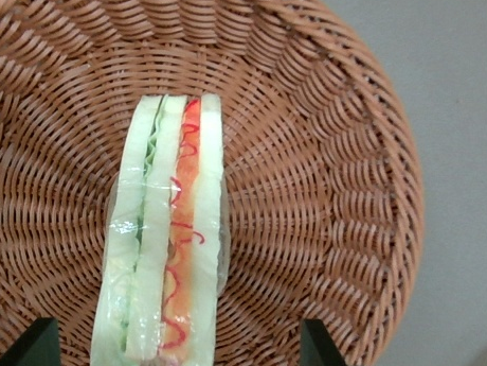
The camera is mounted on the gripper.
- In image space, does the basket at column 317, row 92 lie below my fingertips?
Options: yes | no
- no
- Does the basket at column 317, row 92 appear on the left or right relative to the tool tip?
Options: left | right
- right
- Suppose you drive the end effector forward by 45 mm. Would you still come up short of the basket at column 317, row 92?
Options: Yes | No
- Yes
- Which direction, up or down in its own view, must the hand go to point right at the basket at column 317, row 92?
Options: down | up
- up
